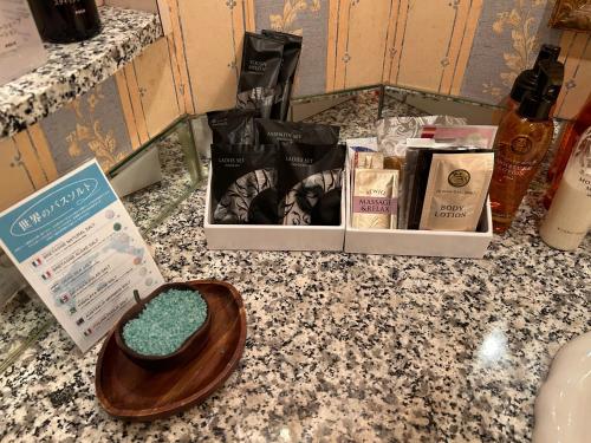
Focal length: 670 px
Q: The wooden bowl at 180,379 to the massage oil packet at 375,199, how far?
A) 280 mm B) 195 mm C) 404 mm D) 135 mm
A: A
Q: what's the real distance the black amenity packet at 285,71 to the spot at pixel 275,364
A) 1609 mm B) 345 mm C) 3475 mm D) 745 mm
A: B
Q: Given 300 mm, is the body lotion packet at 456,190 nearer the camera than that?
A) Yes B) No
A: B
Q: Tell me how far into the scene the black amenity packet at 285,71 sits, measured from the camera.
A) 465 mm B) 1342 mm C) 790 mm
A: C
Q: Which is further into the scene, the massage oil packet at 375,199 or the wooden bowl at 180,379?
A) the wooden bowl B) the massage oil packet
A: B
